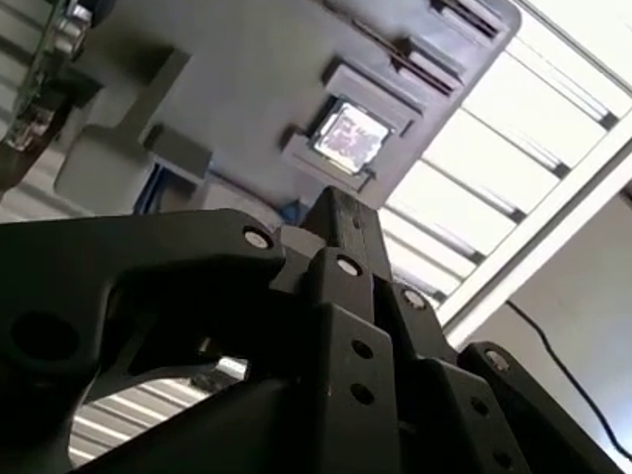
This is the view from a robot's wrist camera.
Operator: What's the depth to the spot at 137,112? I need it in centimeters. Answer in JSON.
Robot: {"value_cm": 25.5}
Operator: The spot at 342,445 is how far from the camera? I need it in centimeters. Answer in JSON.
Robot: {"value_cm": 7.1}
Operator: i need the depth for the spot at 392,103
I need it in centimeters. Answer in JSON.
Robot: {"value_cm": 34.2}
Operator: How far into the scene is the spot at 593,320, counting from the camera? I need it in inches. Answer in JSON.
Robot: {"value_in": 58.7}
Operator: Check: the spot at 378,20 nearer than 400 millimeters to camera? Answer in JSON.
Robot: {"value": true}
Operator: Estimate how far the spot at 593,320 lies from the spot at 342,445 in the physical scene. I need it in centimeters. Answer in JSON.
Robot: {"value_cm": 158.2}
